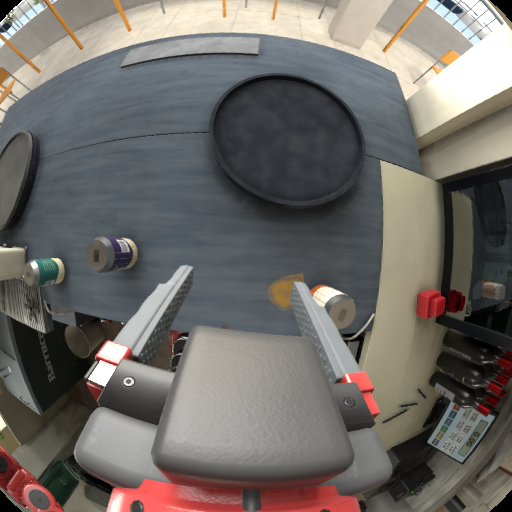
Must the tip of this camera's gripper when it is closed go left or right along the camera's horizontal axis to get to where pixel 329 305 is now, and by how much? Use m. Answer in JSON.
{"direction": "right", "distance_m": 0.134}

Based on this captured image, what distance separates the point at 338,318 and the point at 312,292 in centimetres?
9.7

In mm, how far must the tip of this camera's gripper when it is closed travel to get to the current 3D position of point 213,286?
270

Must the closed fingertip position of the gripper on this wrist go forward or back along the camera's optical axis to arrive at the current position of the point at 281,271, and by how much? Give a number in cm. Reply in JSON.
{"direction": "forward", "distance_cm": 26.5}

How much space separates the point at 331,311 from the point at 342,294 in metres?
0.038

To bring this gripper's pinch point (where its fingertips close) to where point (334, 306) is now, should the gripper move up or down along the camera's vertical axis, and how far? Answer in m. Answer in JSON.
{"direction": "down", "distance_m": 0.062}

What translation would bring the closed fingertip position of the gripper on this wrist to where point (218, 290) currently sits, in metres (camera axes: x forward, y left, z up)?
(0.257, 0.067, -0.049)

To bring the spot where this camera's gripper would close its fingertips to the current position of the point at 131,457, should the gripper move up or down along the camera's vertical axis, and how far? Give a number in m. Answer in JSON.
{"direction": "down", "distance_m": 0.021}

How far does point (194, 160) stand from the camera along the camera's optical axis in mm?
409

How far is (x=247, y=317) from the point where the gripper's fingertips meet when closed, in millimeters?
285

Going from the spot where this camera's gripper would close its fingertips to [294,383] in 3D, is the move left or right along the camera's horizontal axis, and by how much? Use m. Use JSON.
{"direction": "right", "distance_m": 0.018}

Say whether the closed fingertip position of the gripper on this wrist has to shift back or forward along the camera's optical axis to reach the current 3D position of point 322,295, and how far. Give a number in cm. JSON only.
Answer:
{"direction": "forward", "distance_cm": 20.2}

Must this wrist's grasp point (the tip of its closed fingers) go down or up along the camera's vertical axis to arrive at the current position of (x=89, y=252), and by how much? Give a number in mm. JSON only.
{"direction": "up", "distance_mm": 29}

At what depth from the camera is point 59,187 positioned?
0.378 meters

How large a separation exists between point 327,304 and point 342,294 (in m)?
0.033

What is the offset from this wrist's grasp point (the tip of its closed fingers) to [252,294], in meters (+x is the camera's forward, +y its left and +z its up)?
(0.262, -0.003, -0.058)

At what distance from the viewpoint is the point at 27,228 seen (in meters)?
0.369

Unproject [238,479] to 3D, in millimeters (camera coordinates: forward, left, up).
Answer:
(16, 2, -30)

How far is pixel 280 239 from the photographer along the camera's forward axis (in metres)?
0.429

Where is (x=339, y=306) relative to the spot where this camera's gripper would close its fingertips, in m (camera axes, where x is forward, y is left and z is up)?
(0.158, -0.151, -0.062)
